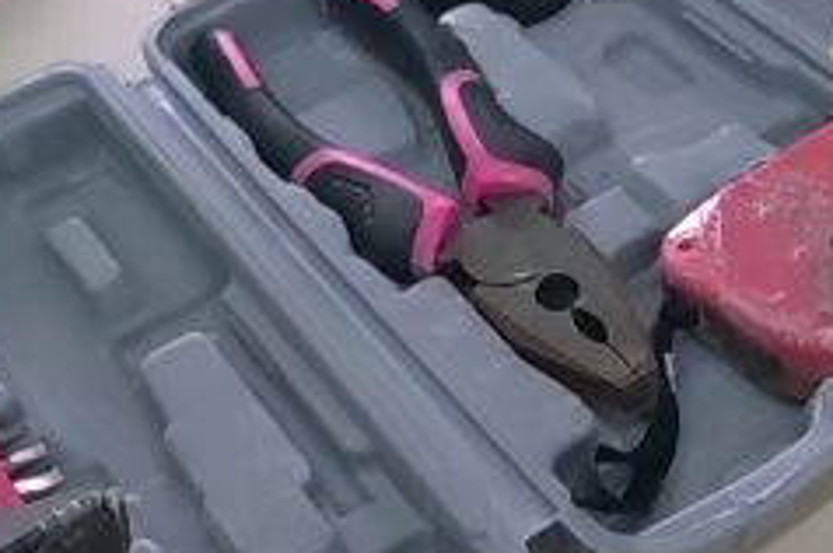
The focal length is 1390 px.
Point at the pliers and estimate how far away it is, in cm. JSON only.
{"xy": [540, 281], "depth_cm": 28.1}
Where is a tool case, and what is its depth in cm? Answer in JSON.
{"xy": [337, 456], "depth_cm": 26.4}
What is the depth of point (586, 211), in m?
0.297
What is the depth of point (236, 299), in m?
0.288
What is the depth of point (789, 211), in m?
0.282
